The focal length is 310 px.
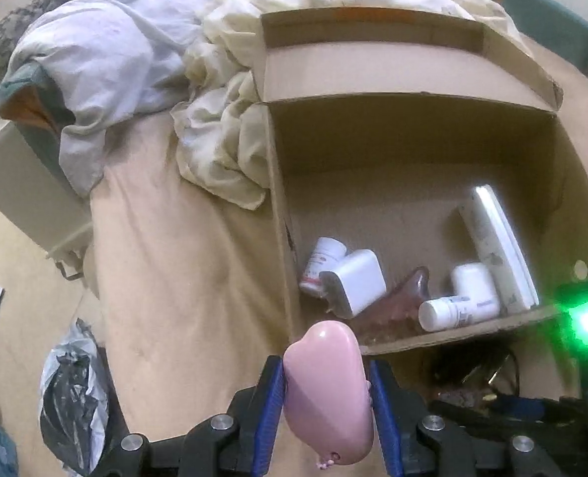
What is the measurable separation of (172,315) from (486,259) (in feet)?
0.98

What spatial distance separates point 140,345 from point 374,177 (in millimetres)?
281

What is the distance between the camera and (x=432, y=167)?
0.30 metres

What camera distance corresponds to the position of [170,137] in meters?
0.41

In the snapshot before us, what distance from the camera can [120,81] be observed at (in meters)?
0.34

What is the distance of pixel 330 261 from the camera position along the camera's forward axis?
24.3cm

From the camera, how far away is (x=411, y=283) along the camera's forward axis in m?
0.25

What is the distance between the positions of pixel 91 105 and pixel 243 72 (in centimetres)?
20.8

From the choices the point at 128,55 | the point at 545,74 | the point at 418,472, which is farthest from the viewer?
the point at 128,55

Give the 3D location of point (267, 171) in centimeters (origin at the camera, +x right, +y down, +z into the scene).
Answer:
(-2.6, -6.6, 29.6)

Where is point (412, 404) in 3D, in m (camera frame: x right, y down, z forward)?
(0.035, 0.050, 0.077)

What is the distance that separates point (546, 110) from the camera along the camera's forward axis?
0.662ft

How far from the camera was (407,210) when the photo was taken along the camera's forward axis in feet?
0.93

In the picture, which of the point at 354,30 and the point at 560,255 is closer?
the point at 560,255

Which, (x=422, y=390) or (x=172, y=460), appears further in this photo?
(x=422, y=390)

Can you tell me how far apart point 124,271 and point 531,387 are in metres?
0.42

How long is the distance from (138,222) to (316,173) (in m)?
0.21

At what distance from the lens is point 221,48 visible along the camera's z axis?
0.34 meters

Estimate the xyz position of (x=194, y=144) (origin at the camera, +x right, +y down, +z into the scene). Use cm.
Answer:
(-11.7, -11.3, 33.6)

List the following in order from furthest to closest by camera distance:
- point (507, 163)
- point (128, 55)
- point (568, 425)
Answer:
point (128, 55), point (507, 163), point (568, 425)

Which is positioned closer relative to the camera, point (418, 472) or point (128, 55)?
point (418, 472)

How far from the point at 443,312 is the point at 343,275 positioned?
8.1 centimetres

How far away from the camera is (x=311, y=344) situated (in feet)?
0.34
